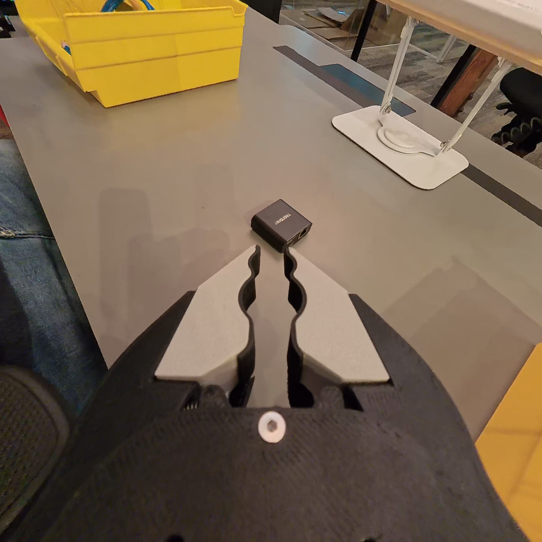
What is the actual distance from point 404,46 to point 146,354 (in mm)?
527

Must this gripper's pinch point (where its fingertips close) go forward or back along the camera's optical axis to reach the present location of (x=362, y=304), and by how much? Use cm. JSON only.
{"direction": "back", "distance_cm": 6.3}

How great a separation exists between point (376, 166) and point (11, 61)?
25.51 inches

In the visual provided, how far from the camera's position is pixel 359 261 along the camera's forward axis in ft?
0.89

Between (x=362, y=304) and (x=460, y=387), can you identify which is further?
(x=460, y=387)

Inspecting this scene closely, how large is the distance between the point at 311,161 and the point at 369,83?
38.4 cm

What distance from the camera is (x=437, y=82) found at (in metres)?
2.60

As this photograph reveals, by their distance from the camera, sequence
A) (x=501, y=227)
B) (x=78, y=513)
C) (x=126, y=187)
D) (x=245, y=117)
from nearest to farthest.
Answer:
(x=78, y=513) → (x=126, y=187) → (x=501, y=227) → (x=245, y=117)

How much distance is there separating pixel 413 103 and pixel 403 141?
0.22 m

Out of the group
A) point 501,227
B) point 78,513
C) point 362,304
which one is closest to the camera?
point 78,513

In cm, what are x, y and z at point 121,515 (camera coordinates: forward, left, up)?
(3.8, 2.5, -4.1)

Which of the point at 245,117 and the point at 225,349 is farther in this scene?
the point at 245,117

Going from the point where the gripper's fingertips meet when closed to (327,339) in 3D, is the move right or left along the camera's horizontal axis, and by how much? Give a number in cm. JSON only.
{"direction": "right", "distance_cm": 1.8}

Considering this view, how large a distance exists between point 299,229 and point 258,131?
234mm

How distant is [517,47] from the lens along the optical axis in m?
0.24

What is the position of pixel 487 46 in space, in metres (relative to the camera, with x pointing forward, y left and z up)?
(0.262, -0.249, 0.259)

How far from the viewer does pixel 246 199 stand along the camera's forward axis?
298mm

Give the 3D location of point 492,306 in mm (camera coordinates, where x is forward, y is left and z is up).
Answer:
(261, -255, -41)

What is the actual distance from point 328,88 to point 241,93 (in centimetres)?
20.5

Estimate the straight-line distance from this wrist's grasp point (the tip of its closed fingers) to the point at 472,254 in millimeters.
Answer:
304

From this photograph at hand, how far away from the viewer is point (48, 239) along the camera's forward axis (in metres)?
0.27

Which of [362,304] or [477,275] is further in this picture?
[477,275]

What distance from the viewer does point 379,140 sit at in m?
0.41

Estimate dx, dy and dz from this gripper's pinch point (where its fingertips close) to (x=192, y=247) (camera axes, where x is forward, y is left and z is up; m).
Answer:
(0.098, 0.087, 0.012)

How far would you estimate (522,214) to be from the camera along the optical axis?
0.36 meters

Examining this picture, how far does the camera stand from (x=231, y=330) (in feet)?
0.26

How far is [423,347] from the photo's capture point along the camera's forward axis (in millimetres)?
226
